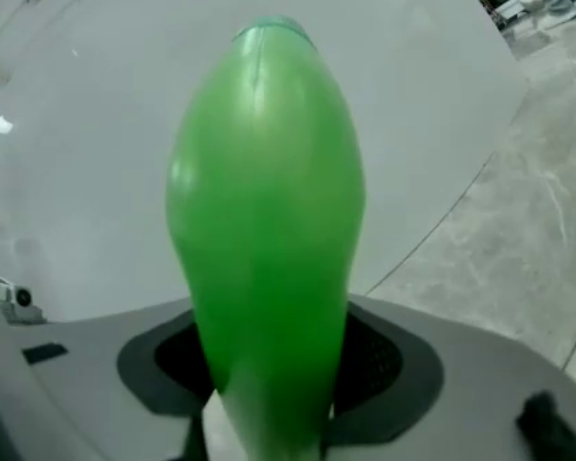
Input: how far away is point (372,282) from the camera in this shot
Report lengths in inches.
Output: Estimated at 10.1 in.
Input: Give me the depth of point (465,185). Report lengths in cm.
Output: Roughly 25.2 cm from the viewpoint.
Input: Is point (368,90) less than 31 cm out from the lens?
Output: Yes.
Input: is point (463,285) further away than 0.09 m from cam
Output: Yes.
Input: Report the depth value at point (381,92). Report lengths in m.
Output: The depth is 0.200 m.
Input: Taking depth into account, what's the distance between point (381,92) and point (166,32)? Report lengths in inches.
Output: approx 11.5 in
